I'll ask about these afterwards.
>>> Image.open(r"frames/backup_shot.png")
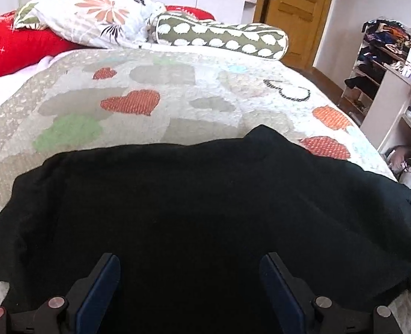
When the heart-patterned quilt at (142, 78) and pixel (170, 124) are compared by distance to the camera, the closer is pixel (170, 124).
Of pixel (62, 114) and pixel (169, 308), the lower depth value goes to pixel (169, 308).
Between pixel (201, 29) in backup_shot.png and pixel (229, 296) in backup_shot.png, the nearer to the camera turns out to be pixel (229, 296) in backup_shot.png.
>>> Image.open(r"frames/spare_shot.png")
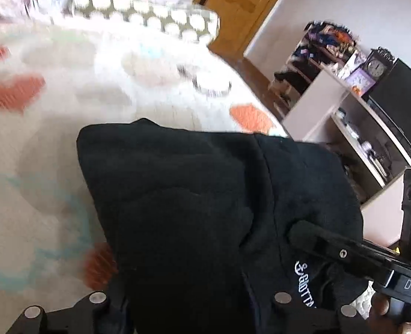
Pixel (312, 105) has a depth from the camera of 1.475 m.
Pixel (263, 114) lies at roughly 0.406 m from the camera.
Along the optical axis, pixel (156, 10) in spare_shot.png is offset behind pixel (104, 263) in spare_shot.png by 0.357 m.
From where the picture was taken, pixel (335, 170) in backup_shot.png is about 0.247 m away.
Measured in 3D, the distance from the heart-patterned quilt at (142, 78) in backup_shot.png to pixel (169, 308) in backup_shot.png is 0.382 m.
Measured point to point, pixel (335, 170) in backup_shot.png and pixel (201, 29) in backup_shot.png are 0.546 m apart.
